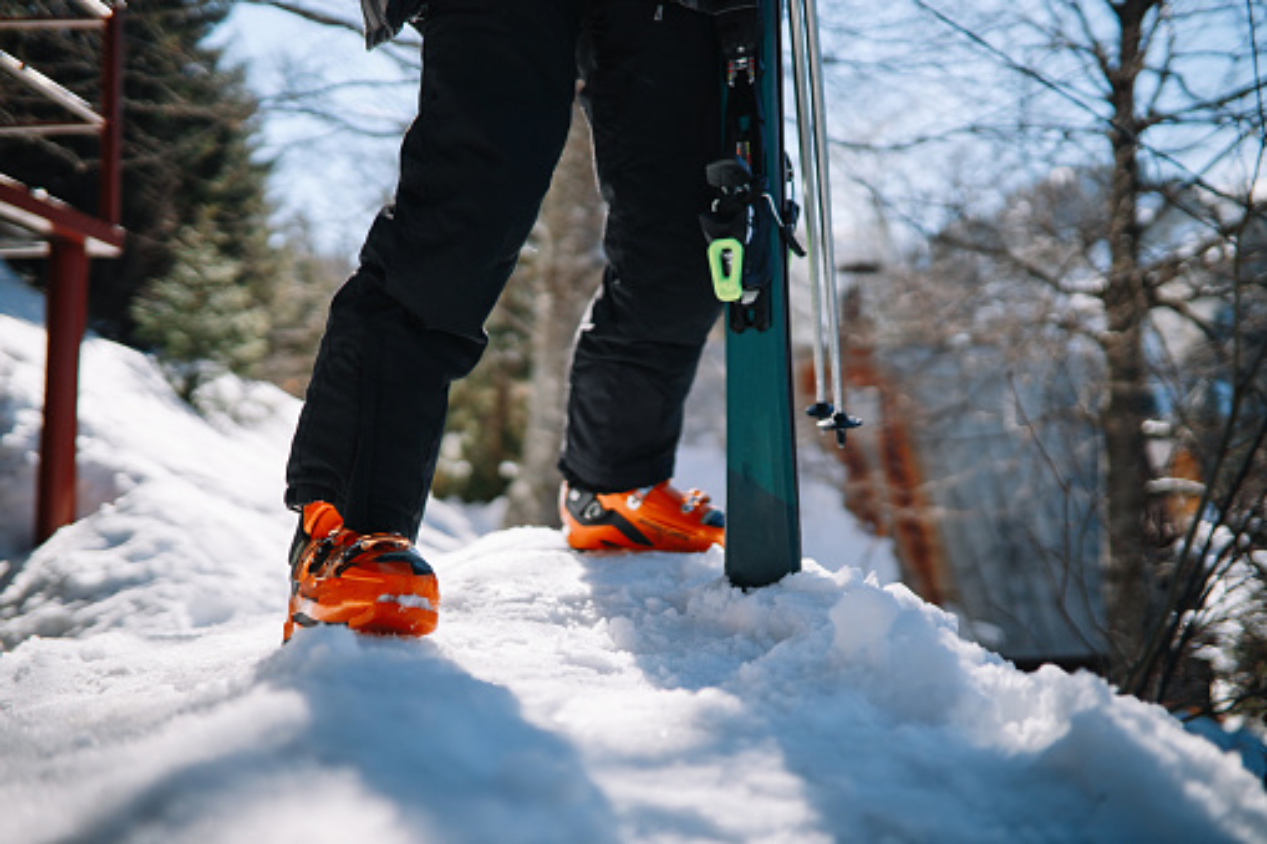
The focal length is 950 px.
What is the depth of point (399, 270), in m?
1.329
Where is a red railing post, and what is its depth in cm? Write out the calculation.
Pixel: (60, 384)
Edges: (46, 539), (70, 240)
Apparent size = √((70 − 46)² + (539 − 240)²) = 300 px
True size ≈ 77.2 cm
Depth = focal length × true size / apparent size = 950 × 77.2 / 300 = 244.5 cm
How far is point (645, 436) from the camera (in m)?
1.739
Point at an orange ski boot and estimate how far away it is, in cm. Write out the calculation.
Pixel: (640, 519)
Edges: (561, 514), (725, 524)
Apparent size = √((725 − 561)² + (524 − 514)²) = 164 px
True size ≈ 30.4 cm
Depth = focal length × true size / apparent size = 950 × 30.4 / 164 = 176.1 cm
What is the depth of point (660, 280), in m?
1.590
